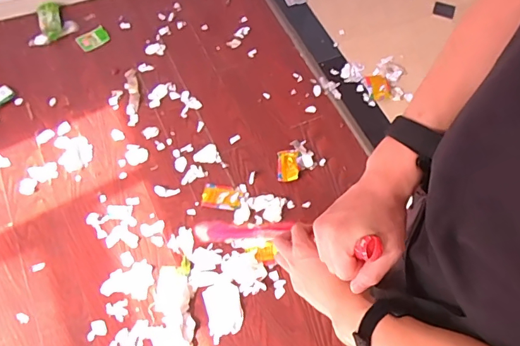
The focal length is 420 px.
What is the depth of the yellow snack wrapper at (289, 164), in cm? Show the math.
Endpoints: (287, 150), (287, 183)
True size ≈ 12.2 cm
Size in the image = 183 - 150 = 33 px
Distance = focal length × true size / size in the image = 420 × 12.2 / 33 = 155.3 cm
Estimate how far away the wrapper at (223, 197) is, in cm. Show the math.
Endpoints: (201, 195), (240, 200)
True size ≈ 14.0 cm
Size in the image = √((240 - 201)² + (200 - 195)²) = 39 px
Distance = focal length × true size / size in the image = 420 × 14.0 / 39 = 150.8 cm
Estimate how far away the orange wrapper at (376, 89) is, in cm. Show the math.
Endpoints: (375, 74), (381, 101)
True size ≈ 11.3 cm
Size in the image = √((381 - 375)² + (101 - 74)²) = 28 px
Distance = focal length × true size / size in the image = 420 × 11.3 / 28 = 169.5 cm
